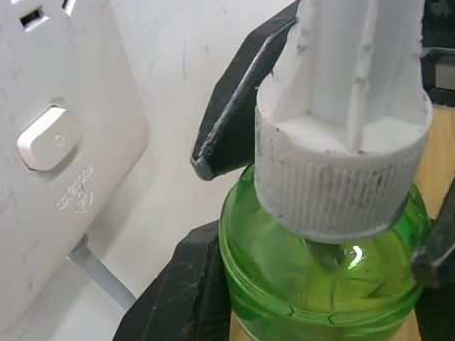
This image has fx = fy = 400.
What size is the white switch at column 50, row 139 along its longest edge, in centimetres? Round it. I'd guess 2 centimetres.
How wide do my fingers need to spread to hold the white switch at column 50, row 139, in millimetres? About 13 millimetres.
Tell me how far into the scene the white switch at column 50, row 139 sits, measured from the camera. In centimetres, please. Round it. Somewhere near 11 centimetres.
